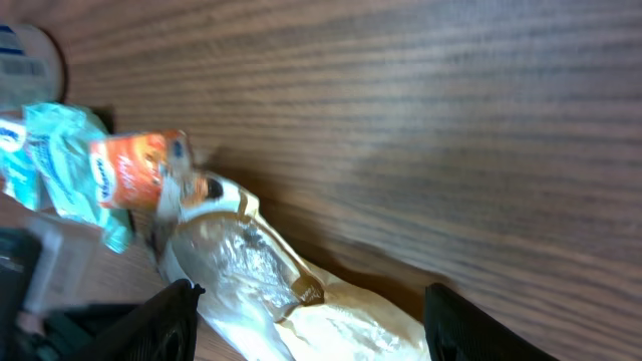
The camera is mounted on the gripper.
[request] Looking at the image, is the teal pack at pixel (63, 126) situated on the gripper's left or right? Answer in a sentence.
[reply] I'm going with left.
[request] Teleop check — nudging the hand 400 millimetres forward, would it still be short of the teal pack at pixel (63, 126)? (Y/N)
[reply] N.
